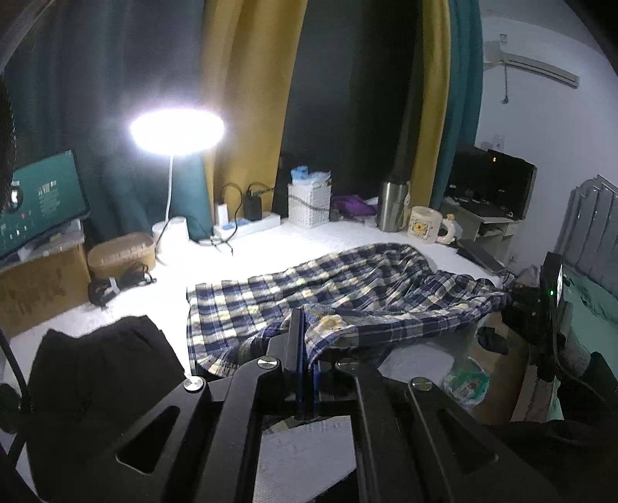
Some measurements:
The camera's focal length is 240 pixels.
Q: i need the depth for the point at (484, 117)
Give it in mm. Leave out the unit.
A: 1395
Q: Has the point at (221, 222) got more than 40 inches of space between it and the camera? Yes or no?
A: no
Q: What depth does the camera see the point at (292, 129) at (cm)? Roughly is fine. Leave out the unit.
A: 68
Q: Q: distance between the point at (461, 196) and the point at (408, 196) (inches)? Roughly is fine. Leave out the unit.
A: 44
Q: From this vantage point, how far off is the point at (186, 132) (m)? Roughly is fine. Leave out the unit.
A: 0.34
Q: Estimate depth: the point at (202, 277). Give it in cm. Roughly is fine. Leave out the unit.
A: 44
